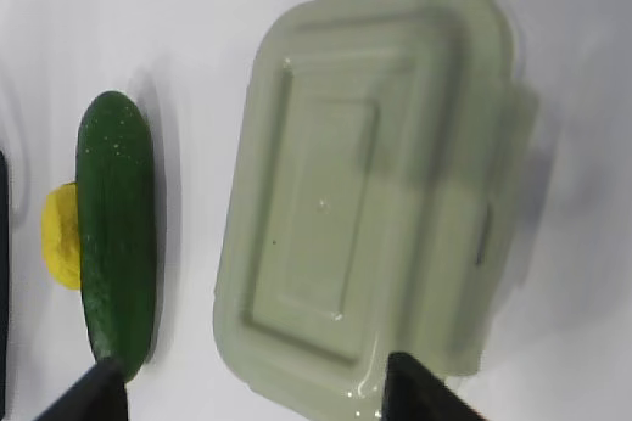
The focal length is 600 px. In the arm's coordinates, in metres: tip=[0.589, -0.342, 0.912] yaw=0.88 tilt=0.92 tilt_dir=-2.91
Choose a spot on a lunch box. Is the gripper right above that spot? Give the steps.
Lunch box: at (363, 208)
Where the gripper would land: (508, 359)
Error right in the picture ≈ -0.018 m
Error up in the picture ≈ 0.049 m
Picture right, in the arm's axes = (cos(yaw), sin(yaw)) = (cos(0.88), sin(0.88)) = (0.637, 0.771)
Picture up, in the arm's axes = (-sin(yaw), cos(yaw)) = (-0.771, 0.637)
Move = error right * picture right + error up * picture up = -0.018 * (0.637, 0.771) + 0.049 * (-0.771, 0.637) = (-0.049, 0.017) m
New position = tip + move = (0.589, -0.342) + (-0.049, 0.017) = (0.540, -0.325) m
Distance to move = sqrt((-0.049)^2 + 0.017^2) = 0.052 m
Lined up (within 0.02 m)? 0.052 >= 0.02, so no
